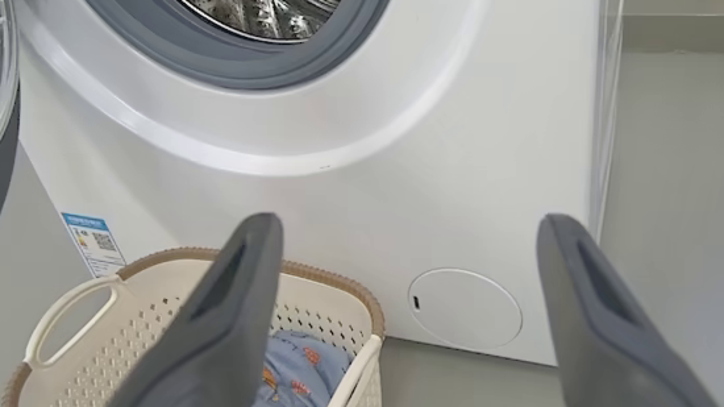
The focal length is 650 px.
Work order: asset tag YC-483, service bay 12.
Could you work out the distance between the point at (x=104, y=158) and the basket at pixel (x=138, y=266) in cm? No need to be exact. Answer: 12
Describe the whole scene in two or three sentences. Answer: A white front-loading laundry machine with its door open stands on a grey floor. In front of it, at the lower left, is a cream basket with a brown rim holding some blue-grey fabric. Two dark grey gripper fingers reach into view from the bottom of the photo.
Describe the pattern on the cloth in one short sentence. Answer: The blue-grey cloth has a print of small orange and reddish figures.
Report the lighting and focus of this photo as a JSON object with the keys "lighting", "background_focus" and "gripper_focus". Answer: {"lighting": "bright and fairly even", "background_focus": "mostly clear", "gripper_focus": "blurry"}
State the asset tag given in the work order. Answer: Asset tag YC-483
